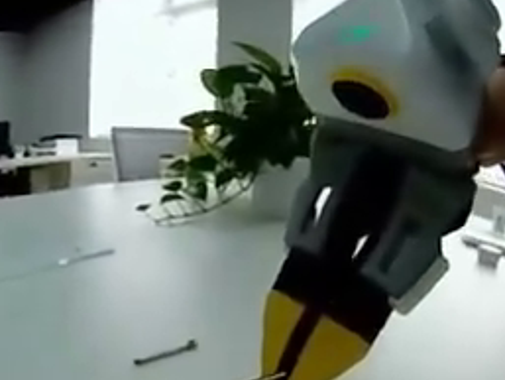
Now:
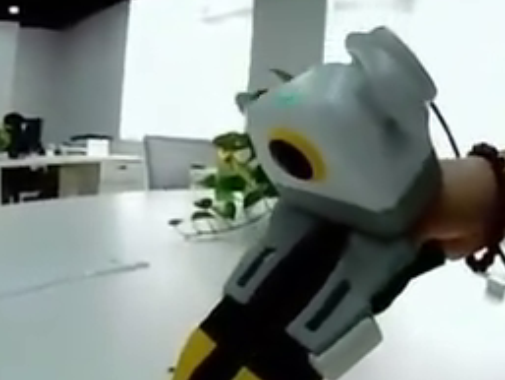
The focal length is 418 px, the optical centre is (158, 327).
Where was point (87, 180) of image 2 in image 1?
[57, 178]
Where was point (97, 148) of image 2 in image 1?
[66, 147]
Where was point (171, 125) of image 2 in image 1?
[137, 118]
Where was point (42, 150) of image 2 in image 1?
[11, 153]
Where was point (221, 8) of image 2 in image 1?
out of view
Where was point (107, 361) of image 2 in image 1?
[67, 355]
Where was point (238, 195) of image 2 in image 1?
[209, 176]
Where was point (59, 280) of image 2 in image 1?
[19, 273]
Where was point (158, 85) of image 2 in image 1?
[125, 80]
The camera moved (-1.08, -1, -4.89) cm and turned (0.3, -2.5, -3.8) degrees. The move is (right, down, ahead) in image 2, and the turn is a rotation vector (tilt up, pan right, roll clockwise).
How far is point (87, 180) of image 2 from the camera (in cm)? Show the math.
Same point in image 1: (57, 178)
Lens distortion: too large to triangulate
Estimated depth: about 336.6 cm
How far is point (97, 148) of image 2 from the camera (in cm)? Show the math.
Same point in image 1: (66, 147)
Lens distortion: too large to triangulate
Estimated depth: about 368.5 cm
